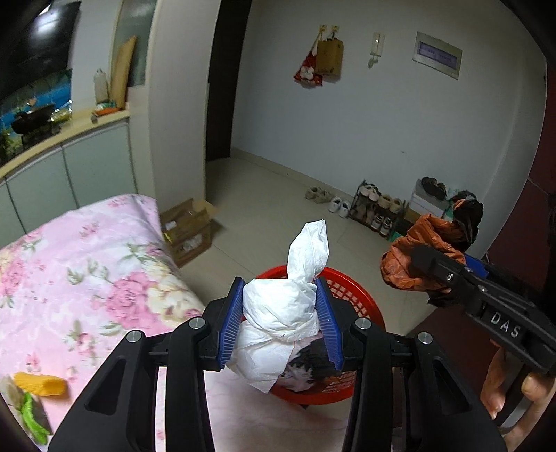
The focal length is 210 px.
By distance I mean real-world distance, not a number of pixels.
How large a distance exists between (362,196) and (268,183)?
860 mm

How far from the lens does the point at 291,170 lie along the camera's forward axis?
2084 mm

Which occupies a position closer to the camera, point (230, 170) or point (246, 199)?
point (246, 199)

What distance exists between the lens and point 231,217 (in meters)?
1.466

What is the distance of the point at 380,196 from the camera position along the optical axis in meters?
1.502

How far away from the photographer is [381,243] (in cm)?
150.5

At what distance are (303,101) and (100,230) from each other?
187.1cm

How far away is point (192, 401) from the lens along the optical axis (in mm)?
39

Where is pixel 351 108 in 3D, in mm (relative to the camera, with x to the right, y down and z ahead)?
(602, -988, 1457)

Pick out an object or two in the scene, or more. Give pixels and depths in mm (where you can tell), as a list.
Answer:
- wrapper (399, 265): 155 mm
- cardboard box (189, 229): 1016 mm
- yellow scrap (40, 384)
- crumpled white tissue (281, 313): 100 mm
- green scrap (30, 420)
- pink floral cloth (87, 271)

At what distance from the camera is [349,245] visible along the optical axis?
1428 mm

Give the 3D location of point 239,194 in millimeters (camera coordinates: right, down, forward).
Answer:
(-314, -302, 1729)

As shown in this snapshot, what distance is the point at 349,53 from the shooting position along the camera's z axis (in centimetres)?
119.3

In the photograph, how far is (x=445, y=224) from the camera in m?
0.114

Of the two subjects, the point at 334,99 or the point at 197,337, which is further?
the point at 334,99

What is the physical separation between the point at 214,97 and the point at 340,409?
8.205ft

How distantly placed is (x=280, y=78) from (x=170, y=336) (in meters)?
2.126

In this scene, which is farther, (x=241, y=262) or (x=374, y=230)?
(x=374, y=230)
